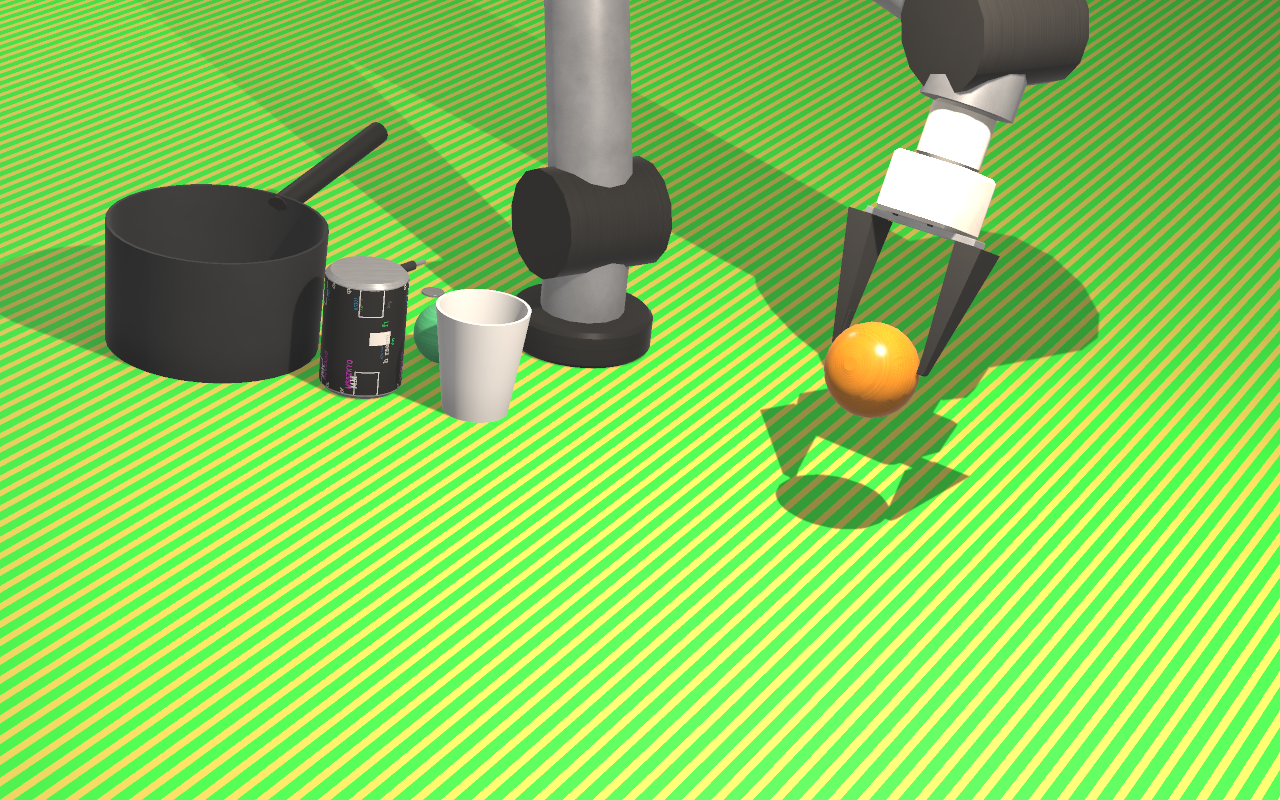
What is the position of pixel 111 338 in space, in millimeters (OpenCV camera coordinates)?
(-475, -55, 2523)

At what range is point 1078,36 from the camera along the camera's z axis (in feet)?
7.405

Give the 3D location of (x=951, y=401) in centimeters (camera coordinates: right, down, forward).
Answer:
(29.1, 0.1, 262.4)

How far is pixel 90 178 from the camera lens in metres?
2.925

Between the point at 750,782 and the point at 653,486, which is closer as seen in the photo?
the point at 750,782

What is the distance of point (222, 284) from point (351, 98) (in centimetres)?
84.2

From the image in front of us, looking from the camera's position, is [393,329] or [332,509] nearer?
[332,509]

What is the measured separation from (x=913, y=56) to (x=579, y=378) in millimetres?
489

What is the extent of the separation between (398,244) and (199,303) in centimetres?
42.0

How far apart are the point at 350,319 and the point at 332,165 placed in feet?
0.858

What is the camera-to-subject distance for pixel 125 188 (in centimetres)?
290.9

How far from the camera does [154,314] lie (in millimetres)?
2469

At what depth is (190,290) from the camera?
8.038 feet

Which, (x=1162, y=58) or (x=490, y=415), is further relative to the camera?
(x=1162, y=58)

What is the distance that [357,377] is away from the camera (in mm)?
2478

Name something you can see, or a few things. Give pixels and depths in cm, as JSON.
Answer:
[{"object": "cup", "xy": [479, 351], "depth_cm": 243.3}]

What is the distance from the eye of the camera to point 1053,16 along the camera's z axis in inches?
88.11

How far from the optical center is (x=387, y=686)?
6.687 feet
